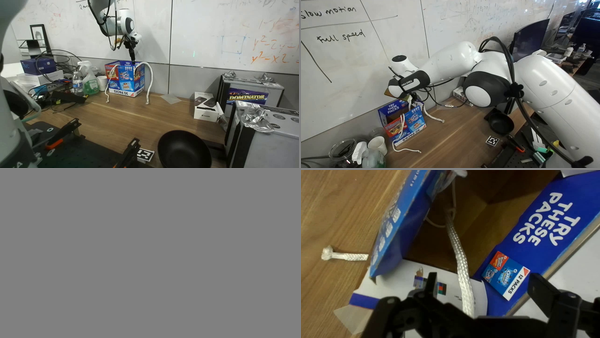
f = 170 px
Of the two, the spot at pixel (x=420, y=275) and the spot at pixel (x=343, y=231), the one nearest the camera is the spot at pixel (x=420, y=275).
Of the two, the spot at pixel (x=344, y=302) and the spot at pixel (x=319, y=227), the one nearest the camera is the spot at pixel (x=319, y=227).
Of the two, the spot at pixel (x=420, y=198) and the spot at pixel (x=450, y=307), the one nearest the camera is the spot at pixel (x=450, y=307).
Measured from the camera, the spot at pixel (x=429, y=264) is 21.7 cm away.
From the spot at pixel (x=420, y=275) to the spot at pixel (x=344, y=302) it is 31.1 cm.
